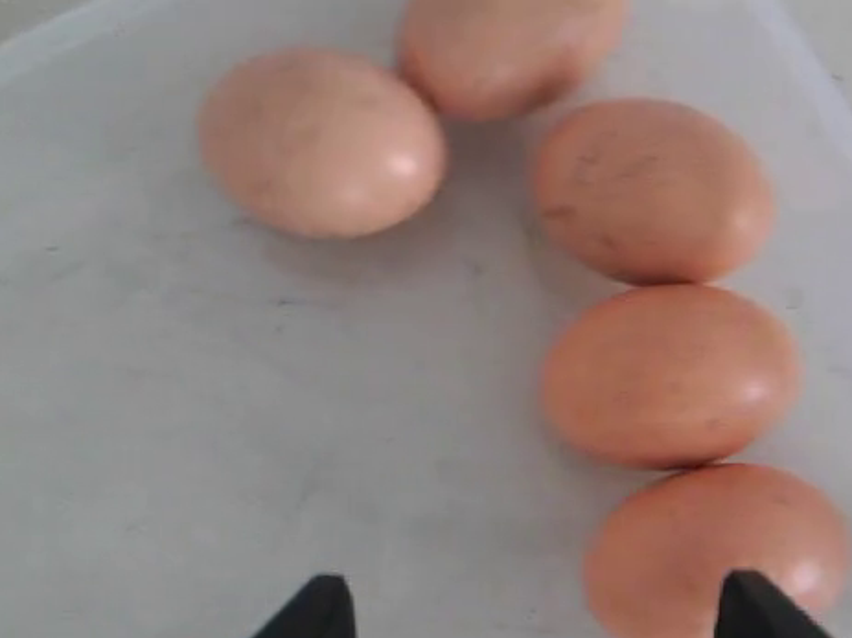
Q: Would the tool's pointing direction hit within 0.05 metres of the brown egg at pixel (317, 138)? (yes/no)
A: no
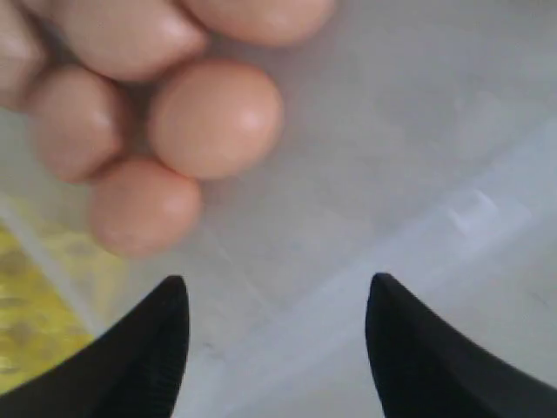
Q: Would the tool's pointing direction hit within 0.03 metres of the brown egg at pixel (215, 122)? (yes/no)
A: no
